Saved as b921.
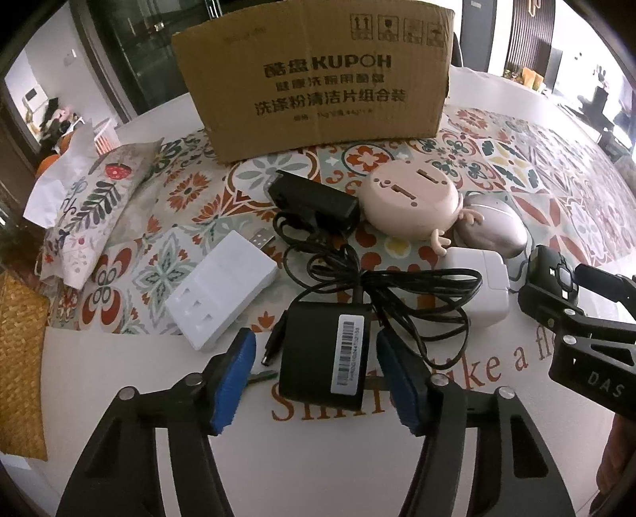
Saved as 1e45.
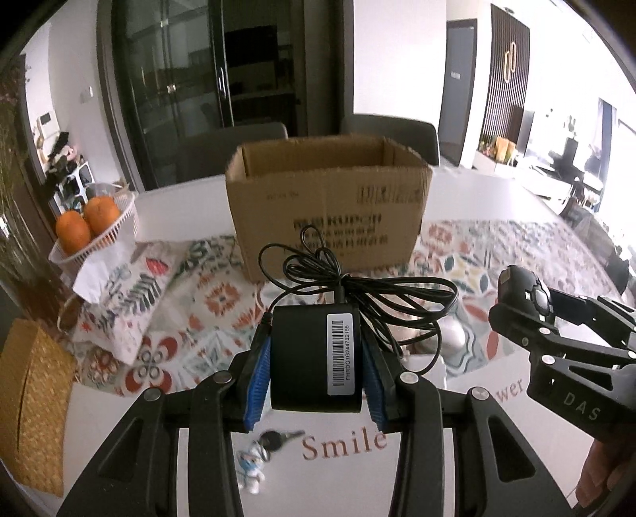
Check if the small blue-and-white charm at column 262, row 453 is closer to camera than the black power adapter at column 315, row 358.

No

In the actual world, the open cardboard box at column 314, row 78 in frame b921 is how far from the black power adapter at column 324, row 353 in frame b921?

19.8 cm

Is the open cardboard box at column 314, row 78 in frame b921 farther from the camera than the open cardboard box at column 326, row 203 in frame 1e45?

No

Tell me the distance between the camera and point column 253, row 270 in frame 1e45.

31.3 cm

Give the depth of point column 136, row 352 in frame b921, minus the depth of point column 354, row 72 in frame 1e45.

-87.3 cm

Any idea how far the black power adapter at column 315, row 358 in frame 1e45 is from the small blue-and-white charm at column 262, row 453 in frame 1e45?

14.4 cm

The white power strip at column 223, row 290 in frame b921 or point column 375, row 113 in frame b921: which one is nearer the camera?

The white power strip at column 223, row 290 in frame b921

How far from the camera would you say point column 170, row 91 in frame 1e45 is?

101.0 cm

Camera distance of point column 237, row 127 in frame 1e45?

60.3 cm

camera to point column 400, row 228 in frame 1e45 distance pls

28.8 cm

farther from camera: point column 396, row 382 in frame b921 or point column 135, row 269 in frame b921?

Point column 135, row 269 in frame b921

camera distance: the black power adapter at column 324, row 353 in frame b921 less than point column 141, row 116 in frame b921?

Yes

